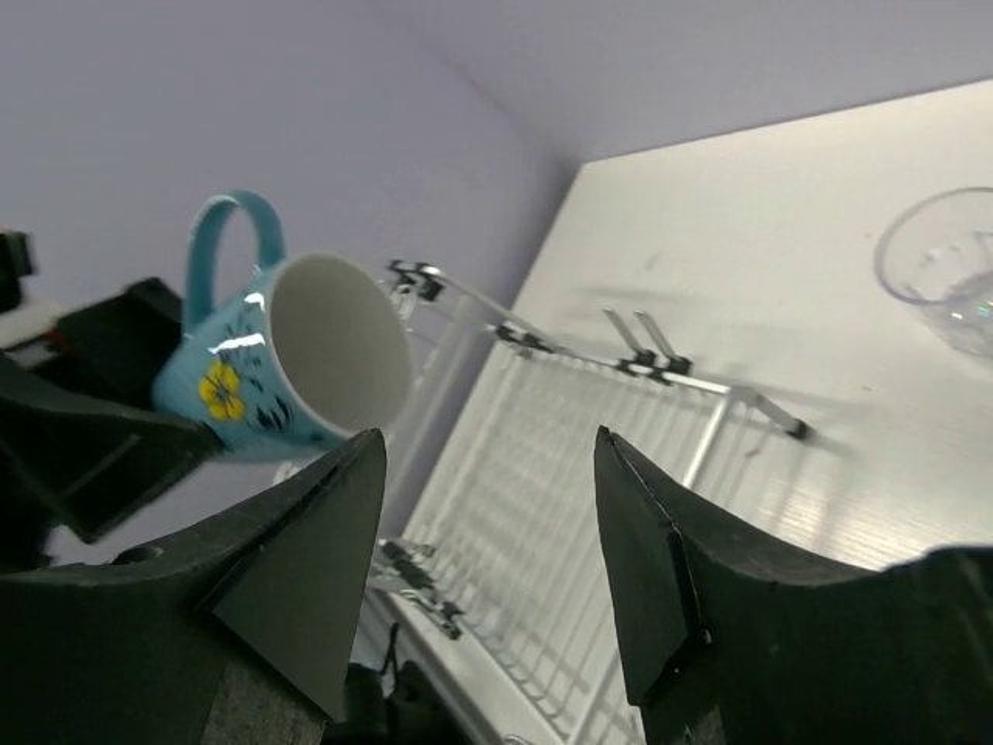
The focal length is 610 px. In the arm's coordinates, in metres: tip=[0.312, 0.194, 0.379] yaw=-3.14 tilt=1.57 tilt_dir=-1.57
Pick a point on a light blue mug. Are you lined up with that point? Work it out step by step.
Light blue mug: pixel (298, 365)
Spot straight below the gripper: (988, 690)
Error right in the picture ≈ -0.110 m
Error up in the picture ≈ 0.084 m
Picture right, in the arm's axes = (cos(yaw), sin(yaw)) = (cos(-3.14), sin(-3.14)) = (-1.000, -0.002)
Picture up, in the arm's axes = (-sin(yaw), cos(yaw)) = (0.002, -1.000)
Move = error right × picture right + error up × picture up = -0.110 × (-1.000, -0.002) + 0.084 × (0.002, -1.000) = (0.110, -0.084) m
Goal = tip + move = (0.312, 0.194) + (0.110, -0.084) = (0.422, 0.110) m
Distance to move = √(0.110² + (-0.084)²) = 0.138 m
Lined up (within 0.02 m)? 0.138 ≥ 0.02, so no
